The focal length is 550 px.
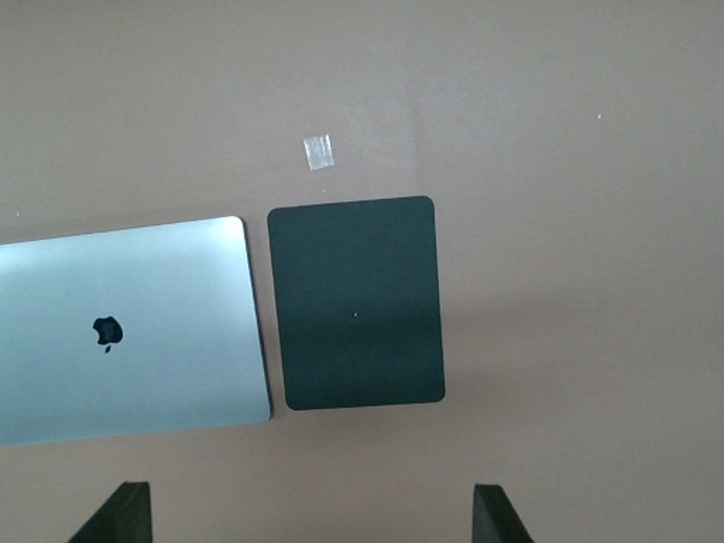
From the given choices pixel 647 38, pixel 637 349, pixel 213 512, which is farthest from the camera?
pixel 213 512

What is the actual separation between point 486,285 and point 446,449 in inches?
6.86

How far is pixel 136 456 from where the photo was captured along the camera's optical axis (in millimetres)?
572

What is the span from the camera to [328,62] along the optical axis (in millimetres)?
518

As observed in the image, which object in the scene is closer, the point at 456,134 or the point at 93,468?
the point at 456,134

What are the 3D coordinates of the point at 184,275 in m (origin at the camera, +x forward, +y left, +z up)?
(0.539, 0.177, -0.004)

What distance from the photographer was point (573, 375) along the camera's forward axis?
0.55m

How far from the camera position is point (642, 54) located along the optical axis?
50.9cm

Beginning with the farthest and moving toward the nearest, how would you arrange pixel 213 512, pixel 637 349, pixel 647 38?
pixel 213 512 → pixel 637 349 → pixel 647 38

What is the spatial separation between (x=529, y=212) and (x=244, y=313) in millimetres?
294

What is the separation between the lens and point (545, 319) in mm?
541

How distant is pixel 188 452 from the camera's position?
22.41 inches

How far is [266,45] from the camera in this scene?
0.52 metres

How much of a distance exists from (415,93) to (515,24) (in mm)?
109

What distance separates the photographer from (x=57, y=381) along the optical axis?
0.56 meters

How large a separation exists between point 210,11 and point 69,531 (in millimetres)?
568

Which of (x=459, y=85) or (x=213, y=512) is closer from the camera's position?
(x=459, y=85)

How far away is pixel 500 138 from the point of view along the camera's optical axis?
522 millimetres

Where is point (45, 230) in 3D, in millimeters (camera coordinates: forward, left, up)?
(546, 321, 42)

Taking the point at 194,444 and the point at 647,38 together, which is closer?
the point at 647,38

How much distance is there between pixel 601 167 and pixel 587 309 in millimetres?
137

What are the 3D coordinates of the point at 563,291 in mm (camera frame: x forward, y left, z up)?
(537, -197, -20)

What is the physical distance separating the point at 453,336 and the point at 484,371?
0.158ft
